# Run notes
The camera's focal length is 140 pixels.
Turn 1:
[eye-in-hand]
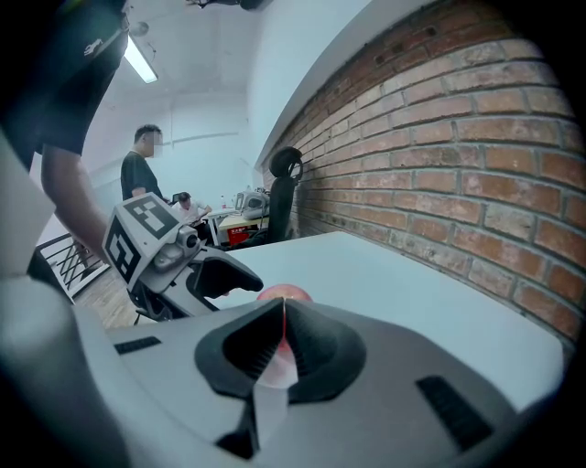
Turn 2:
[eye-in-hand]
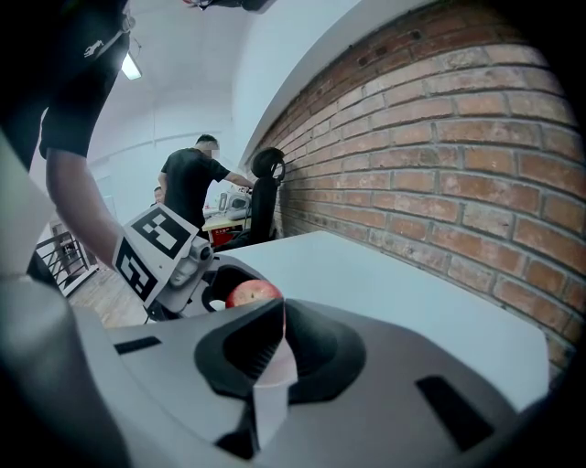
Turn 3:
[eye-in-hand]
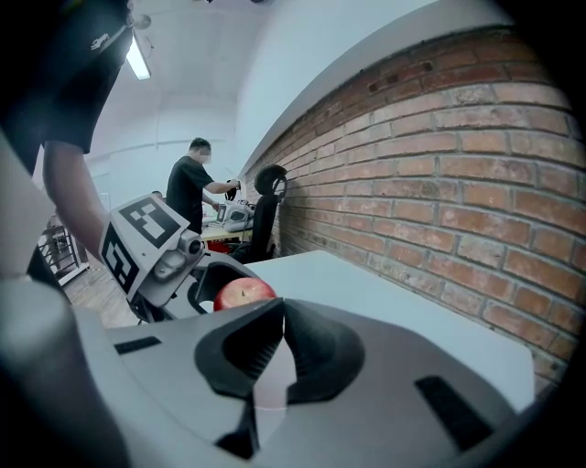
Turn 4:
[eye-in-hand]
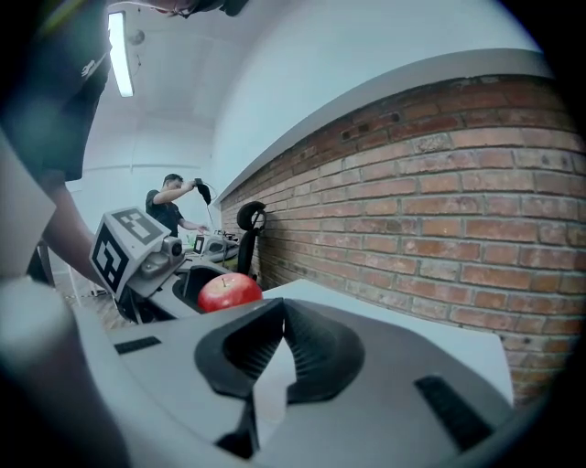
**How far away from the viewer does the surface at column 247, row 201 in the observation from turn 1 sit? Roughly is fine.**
1054 millimeters

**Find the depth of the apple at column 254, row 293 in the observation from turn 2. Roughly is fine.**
158 millimeters

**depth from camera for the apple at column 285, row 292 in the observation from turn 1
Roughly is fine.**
163 millimeters

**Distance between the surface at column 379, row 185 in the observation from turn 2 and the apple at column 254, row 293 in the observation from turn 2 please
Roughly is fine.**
421 millimeters

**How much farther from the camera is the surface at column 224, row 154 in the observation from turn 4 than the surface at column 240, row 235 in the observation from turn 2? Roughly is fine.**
496 millimeters

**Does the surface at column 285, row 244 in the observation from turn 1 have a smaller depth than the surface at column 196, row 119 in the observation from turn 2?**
Yes

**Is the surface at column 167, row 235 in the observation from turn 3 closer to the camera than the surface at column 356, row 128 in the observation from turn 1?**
Yes

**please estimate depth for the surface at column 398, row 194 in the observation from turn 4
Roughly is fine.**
342 millimeters

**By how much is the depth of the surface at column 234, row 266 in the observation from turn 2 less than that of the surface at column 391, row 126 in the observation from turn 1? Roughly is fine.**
88 millimeters

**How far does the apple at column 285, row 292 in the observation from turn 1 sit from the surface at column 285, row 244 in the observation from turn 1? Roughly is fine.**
357 millimeters

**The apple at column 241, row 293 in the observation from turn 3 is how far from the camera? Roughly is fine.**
140 millimeters

